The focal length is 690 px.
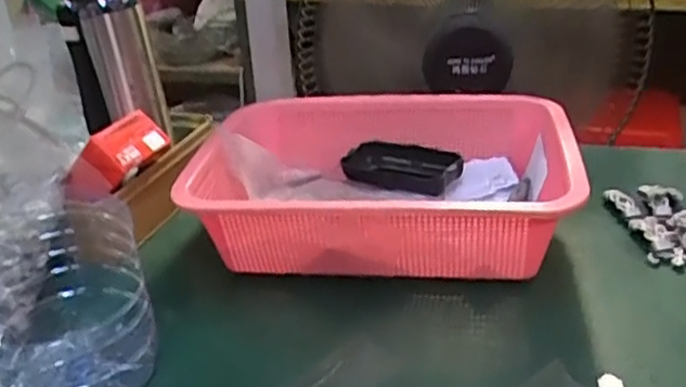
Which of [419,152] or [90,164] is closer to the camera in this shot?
[90,164]

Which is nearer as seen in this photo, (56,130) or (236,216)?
(236,216)

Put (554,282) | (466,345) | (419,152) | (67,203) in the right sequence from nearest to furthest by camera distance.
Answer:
(466,345) → (554,282) → (67,203) → (419,152)

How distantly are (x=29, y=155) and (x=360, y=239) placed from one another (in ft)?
0.918

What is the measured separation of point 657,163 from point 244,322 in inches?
17.01

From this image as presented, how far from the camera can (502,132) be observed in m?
0.638

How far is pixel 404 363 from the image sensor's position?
447 mm

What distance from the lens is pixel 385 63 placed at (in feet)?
2.447

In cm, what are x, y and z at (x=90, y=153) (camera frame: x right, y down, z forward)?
(-20.2, -3.2, 55.4)

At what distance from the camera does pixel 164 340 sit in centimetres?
47.3

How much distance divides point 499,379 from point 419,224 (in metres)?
0.113

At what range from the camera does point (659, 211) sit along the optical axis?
0.587 m

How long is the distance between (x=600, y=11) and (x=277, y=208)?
908mm

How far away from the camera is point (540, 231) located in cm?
46.8

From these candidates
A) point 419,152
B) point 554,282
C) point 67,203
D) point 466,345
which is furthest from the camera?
point 419,152

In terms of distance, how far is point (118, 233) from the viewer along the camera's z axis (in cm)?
45.4

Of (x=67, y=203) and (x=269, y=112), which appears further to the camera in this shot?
(x=269, y=112)

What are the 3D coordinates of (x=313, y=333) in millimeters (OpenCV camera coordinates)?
(-21, 100, 496)

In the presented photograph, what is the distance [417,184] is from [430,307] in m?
0.137

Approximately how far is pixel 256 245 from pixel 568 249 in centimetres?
24.5

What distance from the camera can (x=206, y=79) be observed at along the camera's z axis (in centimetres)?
169.9

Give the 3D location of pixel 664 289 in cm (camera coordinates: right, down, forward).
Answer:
(23.4, 7.0, 50.3)

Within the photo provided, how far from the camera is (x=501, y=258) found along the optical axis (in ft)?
1.612
